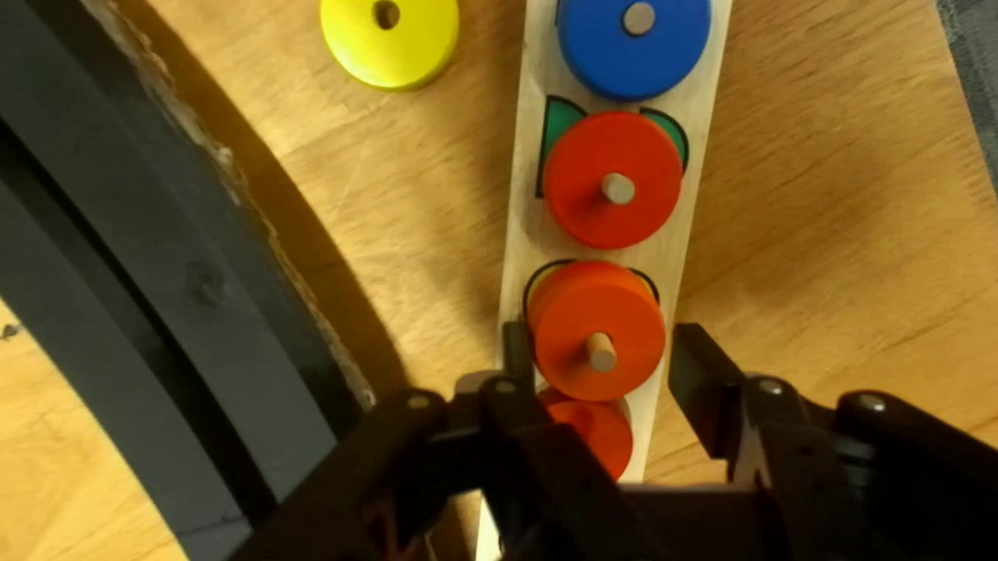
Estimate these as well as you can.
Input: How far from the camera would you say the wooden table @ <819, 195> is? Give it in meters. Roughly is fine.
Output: It's 0.18 meters away.
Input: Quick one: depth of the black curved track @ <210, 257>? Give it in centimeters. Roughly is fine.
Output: Approximately 14 centimeters.
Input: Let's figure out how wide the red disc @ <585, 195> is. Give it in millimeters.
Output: I'd estimate 36 millimeters.
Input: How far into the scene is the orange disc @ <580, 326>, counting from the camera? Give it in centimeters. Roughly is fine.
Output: I'd say 16 centimeters.
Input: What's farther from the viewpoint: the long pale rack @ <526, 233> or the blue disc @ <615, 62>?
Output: My answer is the long pale rack.
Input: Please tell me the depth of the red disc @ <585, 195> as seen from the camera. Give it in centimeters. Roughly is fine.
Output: The red disc @ <585, 195> sits about 15 centimeters away.
